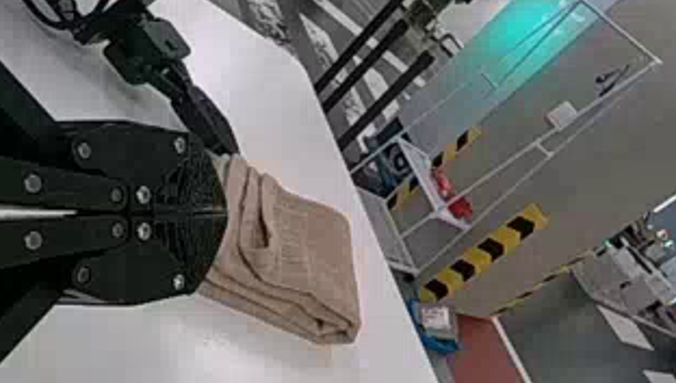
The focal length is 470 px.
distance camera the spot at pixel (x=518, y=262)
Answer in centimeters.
Around 249.0 cm
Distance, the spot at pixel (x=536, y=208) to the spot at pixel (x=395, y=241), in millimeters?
Around 772 mm
